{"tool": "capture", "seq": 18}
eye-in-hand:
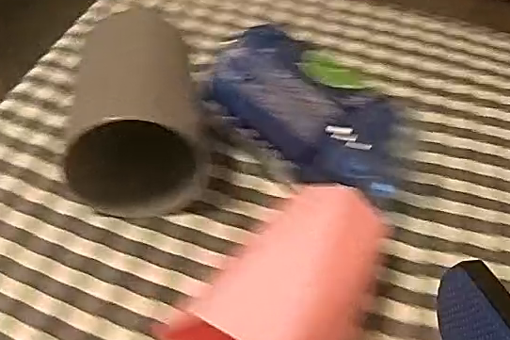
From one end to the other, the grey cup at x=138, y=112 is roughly 116 millimetres.
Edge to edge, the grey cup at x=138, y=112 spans 67 millimetres.
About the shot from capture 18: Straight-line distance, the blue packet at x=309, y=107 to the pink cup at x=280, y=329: 119 millimetres.
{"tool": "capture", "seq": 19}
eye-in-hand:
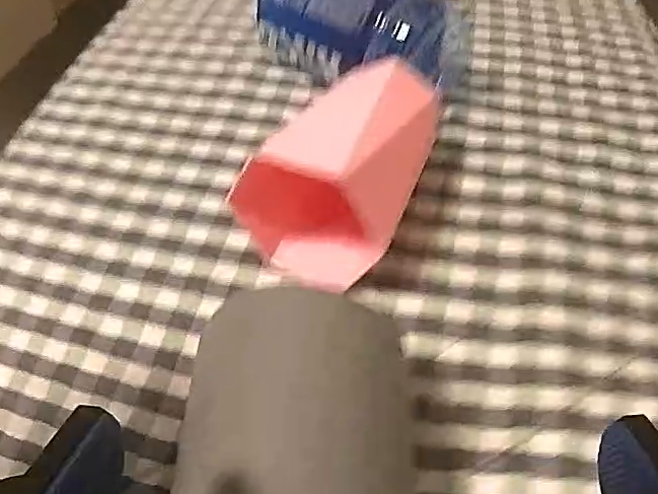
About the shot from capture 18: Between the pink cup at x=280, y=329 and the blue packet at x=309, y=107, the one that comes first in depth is the pink cup.
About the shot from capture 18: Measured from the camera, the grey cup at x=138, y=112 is 263 millimetres away.
